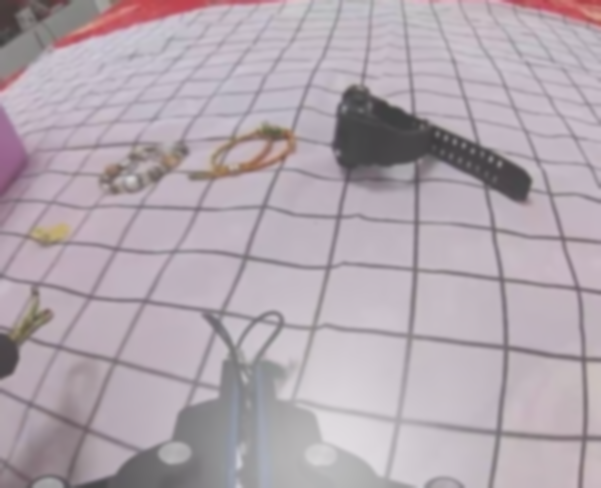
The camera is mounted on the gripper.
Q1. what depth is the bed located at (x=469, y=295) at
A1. 19.0cm.

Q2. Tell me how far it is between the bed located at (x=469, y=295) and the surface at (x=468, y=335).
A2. 2.3cm.

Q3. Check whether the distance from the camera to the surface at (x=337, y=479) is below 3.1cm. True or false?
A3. False.

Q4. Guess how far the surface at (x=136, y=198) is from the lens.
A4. 28.1cm.

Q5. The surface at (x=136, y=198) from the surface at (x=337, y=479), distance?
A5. 26.2cm.

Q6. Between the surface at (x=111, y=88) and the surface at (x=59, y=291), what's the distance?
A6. 31.6cm.

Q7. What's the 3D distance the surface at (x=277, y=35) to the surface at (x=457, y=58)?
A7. 22.8cm.

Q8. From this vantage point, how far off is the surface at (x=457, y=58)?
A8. 37.8cm.

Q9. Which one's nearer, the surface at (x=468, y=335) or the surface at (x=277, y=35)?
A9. The surface at (x=468, y=335).

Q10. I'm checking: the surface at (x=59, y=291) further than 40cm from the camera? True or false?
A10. False.

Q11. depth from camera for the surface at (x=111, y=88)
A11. 43.3cm.

